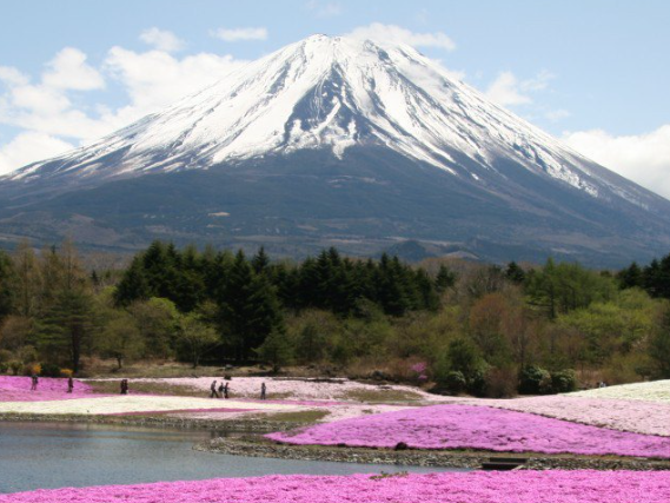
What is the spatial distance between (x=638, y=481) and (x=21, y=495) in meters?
15.4

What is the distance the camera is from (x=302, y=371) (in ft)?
238

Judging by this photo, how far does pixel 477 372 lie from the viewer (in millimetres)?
64160

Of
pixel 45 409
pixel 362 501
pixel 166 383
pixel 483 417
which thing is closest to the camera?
pixel 362 501

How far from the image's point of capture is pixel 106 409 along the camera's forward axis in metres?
46.8

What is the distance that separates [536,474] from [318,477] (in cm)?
616

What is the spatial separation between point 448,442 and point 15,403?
93.3 ft

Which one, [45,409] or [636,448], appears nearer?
[636,448]

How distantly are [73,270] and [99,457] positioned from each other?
2089 inches

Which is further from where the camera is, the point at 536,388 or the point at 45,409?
the point at 536,388

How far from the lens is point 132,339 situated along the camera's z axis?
7237 centimetres

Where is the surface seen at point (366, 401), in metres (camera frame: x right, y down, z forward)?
(2.19, 10.37, 56.01)

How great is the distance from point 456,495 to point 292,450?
1423 cm

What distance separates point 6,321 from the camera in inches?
3007

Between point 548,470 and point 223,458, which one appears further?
point 223,458

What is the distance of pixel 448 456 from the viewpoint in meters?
30.4

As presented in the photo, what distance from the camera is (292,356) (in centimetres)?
7187

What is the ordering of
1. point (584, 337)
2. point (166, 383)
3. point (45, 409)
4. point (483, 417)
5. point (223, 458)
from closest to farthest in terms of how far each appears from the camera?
point (223, 458), point (483, 417), point (45, 409), point (166, 383), point (584, 337)

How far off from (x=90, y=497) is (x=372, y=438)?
17511mm

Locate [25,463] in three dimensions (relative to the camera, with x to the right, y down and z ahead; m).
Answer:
(-10.57, 7.25, 27.54)

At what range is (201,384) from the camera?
60948mm

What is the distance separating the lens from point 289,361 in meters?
72.5

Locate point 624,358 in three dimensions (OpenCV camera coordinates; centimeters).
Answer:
(2445, 910, 6875)
